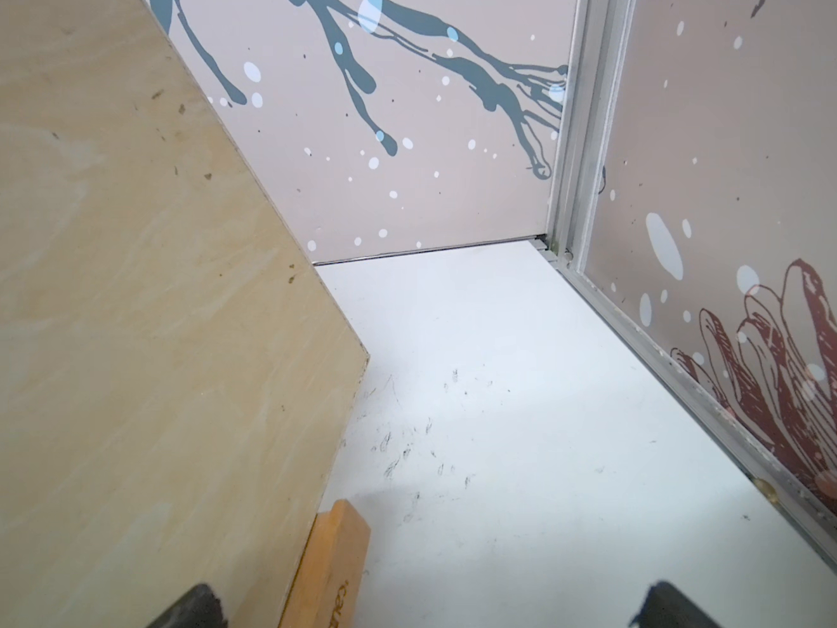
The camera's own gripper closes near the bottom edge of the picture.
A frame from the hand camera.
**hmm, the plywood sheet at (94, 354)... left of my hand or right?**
Left, I think.

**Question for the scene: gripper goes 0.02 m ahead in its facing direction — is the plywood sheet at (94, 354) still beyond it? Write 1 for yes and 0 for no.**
1

